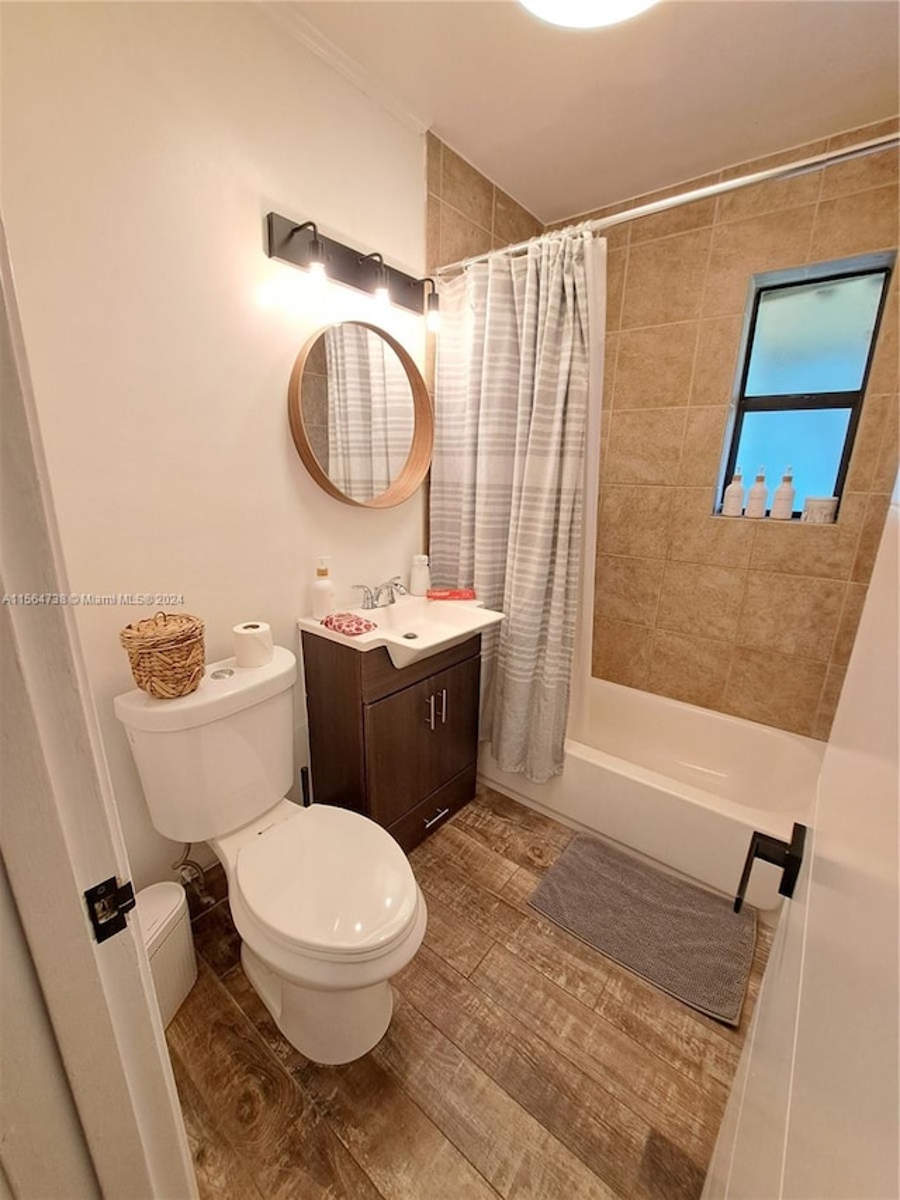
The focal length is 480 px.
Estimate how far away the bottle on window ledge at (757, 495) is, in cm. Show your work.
Edges: (758, 473), (754, 519)
Real span ≈ 19.5 cm
Apparent span = √((758 − 754)² + (519 − 473)²) = 46 px
Depth = focal length × real span ÷ apparent span = 480 × 19.5 ÷ 46 = 203.5 cm
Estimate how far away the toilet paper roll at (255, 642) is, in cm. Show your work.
Edges: (252, 621), (252, 668)
Real span ≈ 13.2 cm
Apparent span = 668 − 621 = 47 px
Depth = focal length × real span ÷ apparent span = 480 × 13.2 ÷ 47 = 134.8 cm
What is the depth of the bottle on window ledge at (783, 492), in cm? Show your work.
Edges: (789, 471), (780, 520)
Real span ≈ 20.8 cm
Apparent span = √((789 − 780)² + (520 − 471)²) = 50 px
Depth = focal length × real span ÷ apparent span = 480 × 20.8 ÷ 50 = 199.7 cm
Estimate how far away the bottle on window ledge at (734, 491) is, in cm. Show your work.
Edges: (736, 471), (731, 517)
Real span ≈ 20.2 cm
Apparent span = √((736 − 731)² + (517 − 471)²) = 46 px
Depth = focal length × real span ÷ apparent span = 480 × 20.2 ÷ 46 = 210.8 cm
